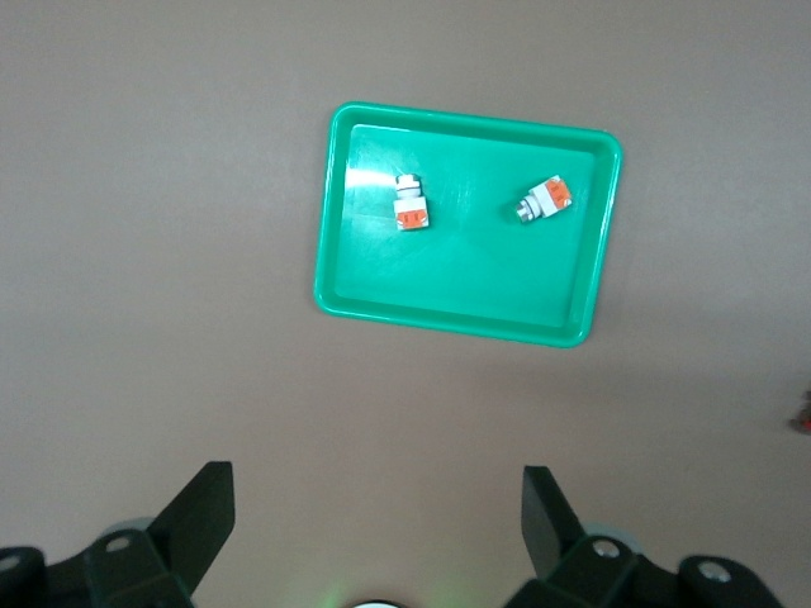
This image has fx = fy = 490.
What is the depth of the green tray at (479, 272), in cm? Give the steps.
True size ≈ 33.7 cm
Edge pixels: (323, 206), (606, 242)
Apparent size = √((606 − 323)² + (242 − 206)²) = 285 px
Depth = focal length × true size / apparent size = 490 × 33.7 / 285 = 57.9 cm
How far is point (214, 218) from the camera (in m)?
0.619
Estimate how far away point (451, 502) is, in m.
0.662
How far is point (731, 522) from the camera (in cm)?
64.1
